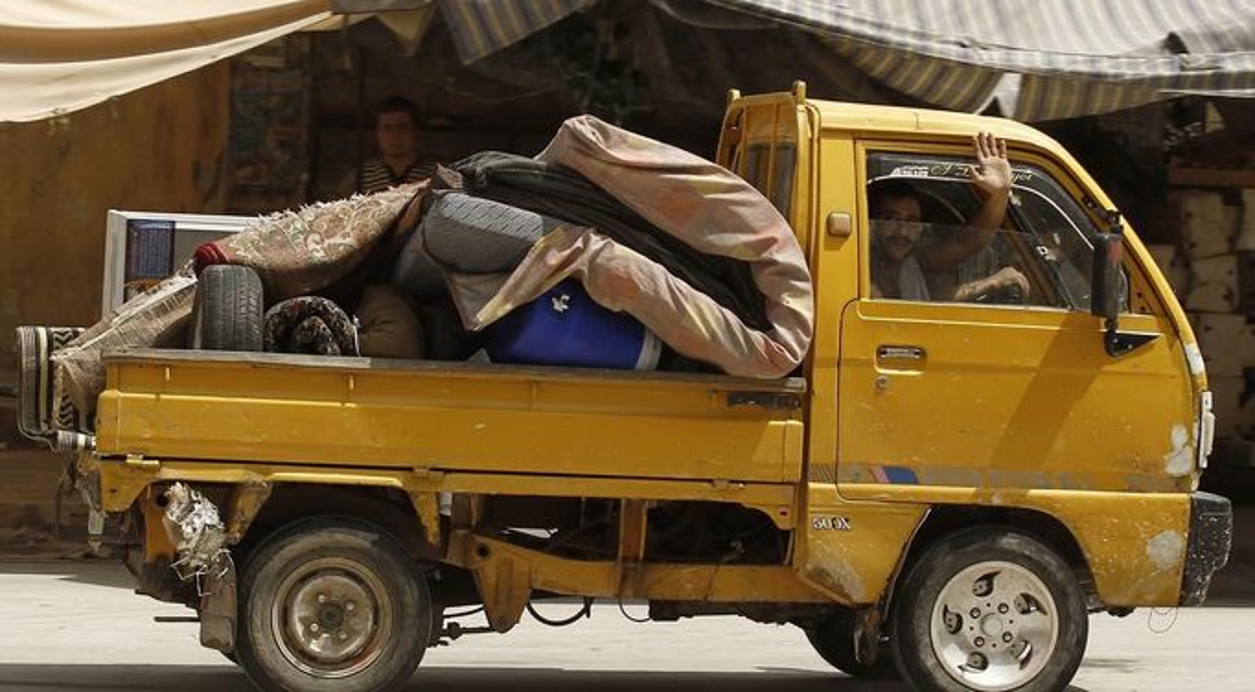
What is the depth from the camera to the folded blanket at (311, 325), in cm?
1444.5
